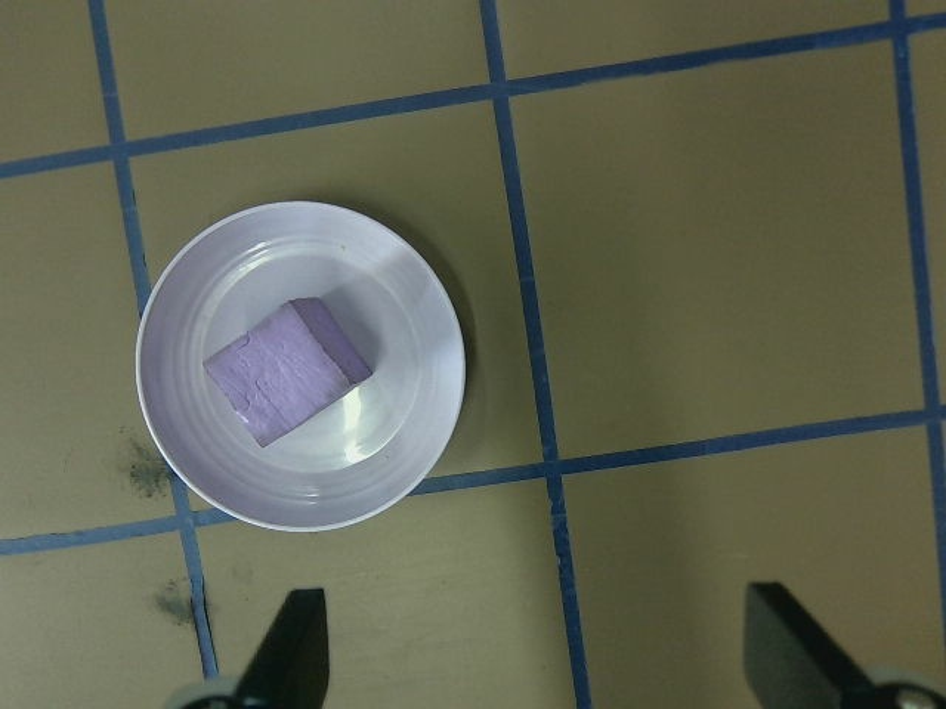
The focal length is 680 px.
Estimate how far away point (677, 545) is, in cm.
43.5
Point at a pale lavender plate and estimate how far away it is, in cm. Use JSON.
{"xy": [399, 296], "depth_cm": 42.3}
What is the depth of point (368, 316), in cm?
42.7
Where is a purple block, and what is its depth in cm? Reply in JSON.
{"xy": [284, 370], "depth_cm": 39.2}
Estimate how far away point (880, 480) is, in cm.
42.9
